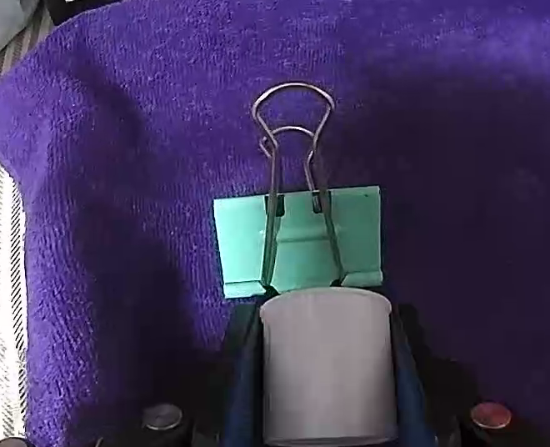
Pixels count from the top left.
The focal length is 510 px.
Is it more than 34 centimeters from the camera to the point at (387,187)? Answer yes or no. no
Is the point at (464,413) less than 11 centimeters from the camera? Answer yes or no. yes
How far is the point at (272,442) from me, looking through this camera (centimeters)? From the viewpoint of this photo, the point at (272,442) is 10.0 centimeters away.
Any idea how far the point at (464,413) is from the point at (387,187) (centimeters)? Straight-line distance, the point at (464,413) to the point at (387,187): 8.2 centimeters.
